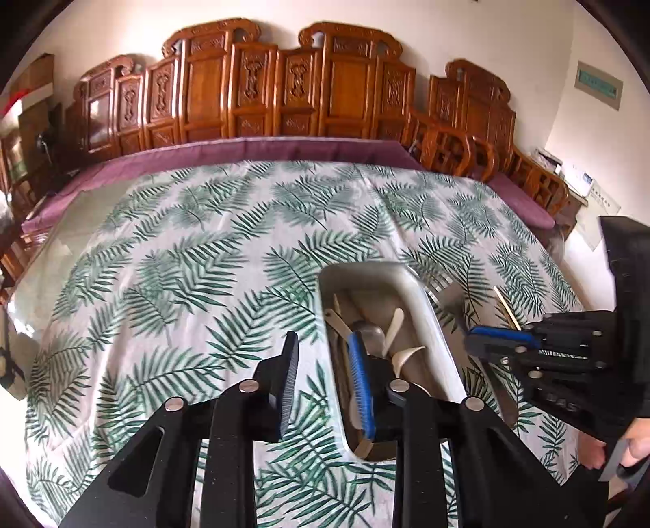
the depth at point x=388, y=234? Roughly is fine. It's about 16 in away.
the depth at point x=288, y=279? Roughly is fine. It's about 13 in away.
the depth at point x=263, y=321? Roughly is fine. It's about 11 in away.
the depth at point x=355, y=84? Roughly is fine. It's about 37 in away.
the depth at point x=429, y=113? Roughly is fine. It's about 42 in away.
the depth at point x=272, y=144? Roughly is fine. It's about 38 in away.
